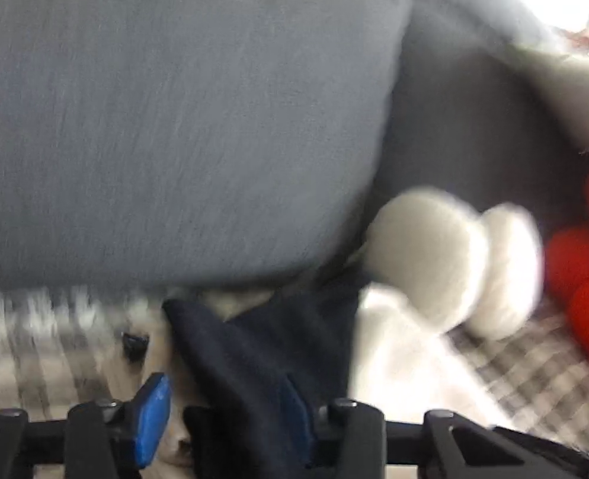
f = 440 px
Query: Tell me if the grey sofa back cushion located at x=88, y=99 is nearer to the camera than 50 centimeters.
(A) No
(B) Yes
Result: B
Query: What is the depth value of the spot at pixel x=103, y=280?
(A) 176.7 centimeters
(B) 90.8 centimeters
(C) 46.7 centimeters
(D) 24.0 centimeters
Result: D
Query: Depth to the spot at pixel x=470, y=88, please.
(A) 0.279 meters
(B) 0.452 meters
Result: B
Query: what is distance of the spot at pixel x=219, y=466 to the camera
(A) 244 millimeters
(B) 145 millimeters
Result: B
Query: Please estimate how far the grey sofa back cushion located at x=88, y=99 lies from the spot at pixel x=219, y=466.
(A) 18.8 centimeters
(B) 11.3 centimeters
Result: A
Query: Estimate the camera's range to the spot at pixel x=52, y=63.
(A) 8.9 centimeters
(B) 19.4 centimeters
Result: B
